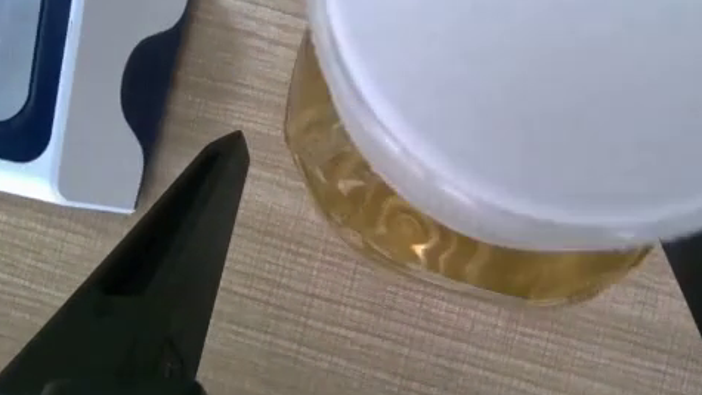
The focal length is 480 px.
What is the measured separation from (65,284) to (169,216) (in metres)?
0.161

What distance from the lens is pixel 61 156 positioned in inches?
6.56

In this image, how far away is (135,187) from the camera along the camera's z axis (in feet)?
0.695

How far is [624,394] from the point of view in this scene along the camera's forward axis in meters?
0.191

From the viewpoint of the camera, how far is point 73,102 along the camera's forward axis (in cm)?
16.6

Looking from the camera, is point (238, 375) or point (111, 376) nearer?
point (111, 376)

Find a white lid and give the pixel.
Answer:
(574, 68)

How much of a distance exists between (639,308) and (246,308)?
16.4cm

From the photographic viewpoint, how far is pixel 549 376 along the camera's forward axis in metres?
0.195

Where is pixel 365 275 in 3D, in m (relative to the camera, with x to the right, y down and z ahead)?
(0.007, 0.033, 0.206)

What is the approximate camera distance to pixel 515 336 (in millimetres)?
197

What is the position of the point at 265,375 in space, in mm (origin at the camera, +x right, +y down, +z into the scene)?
(-35, 74, 211)

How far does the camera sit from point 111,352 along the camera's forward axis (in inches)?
2.80

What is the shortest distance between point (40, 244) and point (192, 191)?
0.164 meters

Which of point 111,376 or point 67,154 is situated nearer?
point 111,376

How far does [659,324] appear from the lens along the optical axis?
190 mm

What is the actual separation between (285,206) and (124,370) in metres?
0.142

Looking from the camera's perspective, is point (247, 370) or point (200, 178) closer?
point (200, 178)
